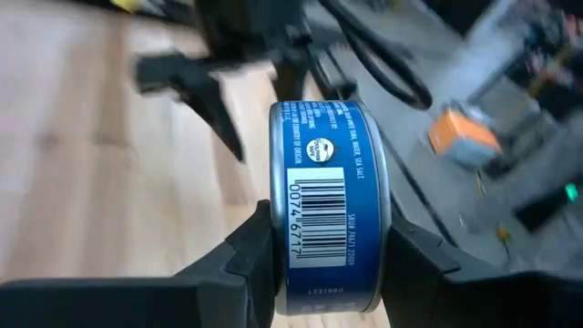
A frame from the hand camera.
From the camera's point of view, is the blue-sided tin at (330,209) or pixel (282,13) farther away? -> Probably pixel (282,13).
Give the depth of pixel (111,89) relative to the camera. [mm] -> 373 millimetres.
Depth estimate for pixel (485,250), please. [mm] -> Somewhere near 1950 millimetres.
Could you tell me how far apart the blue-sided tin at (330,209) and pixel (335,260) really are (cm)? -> I get 1.5 centimetres.
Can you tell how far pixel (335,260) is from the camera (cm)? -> Roughly 8.3 centimetres.
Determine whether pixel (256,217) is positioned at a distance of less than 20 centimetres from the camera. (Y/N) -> Y.
